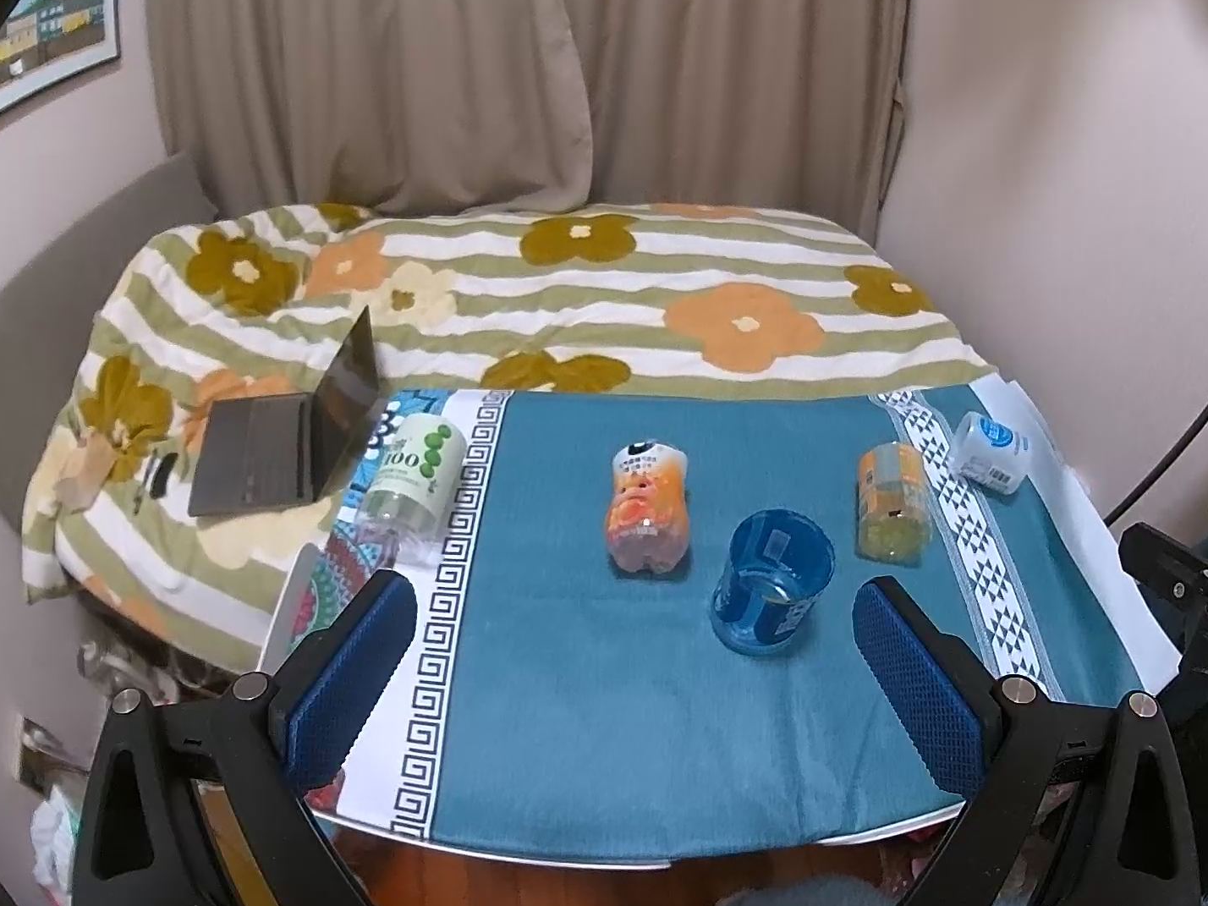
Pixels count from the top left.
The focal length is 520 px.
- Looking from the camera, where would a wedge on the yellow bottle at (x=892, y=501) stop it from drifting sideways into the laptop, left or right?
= left
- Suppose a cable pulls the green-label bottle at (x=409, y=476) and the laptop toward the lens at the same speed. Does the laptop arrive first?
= no
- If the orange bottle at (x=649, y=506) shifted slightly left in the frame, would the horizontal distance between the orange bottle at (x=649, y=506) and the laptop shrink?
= yes
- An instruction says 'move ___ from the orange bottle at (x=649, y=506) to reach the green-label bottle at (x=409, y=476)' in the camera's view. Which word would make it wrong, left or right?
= right
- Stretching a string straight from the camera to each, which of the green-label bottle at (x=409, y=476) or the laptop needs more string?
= the laptop
